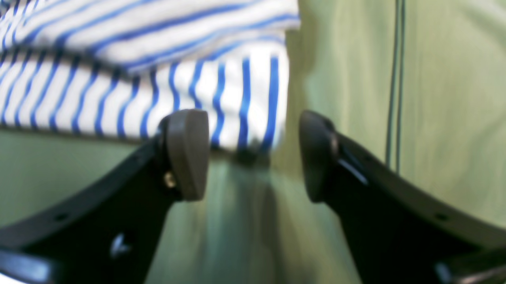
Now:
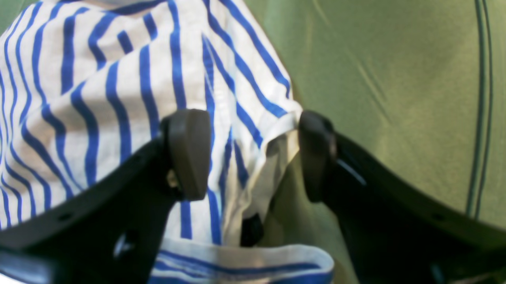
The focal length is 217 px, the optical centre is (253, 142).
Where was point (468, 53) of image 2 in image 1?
out of view
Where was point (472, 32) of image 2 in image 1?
out of view
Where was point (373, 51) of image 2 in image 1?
out of view
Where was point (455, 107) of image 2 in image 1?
out of view
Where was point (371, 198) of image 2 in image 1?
on the gripper
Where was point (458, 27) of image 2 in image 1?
out of view
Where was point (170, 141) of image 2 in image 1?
on the gripper
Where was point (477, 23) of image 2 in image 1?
out of view
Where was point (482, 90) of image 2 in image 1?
out of view
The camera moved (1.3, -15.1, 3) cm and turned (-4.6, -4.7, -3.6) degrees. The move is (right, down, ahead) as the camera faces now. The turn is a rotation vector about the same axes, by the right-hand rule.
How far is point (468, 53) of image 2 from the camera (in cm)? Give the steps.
In image 1: out of view, so can't triangulate
Estimated depth ≈ 12.7 cm
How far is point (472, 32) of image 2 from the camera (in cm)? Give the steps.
In image 1: out of view, so can't triangulate
Estimated depth ≈ 12.8 cm
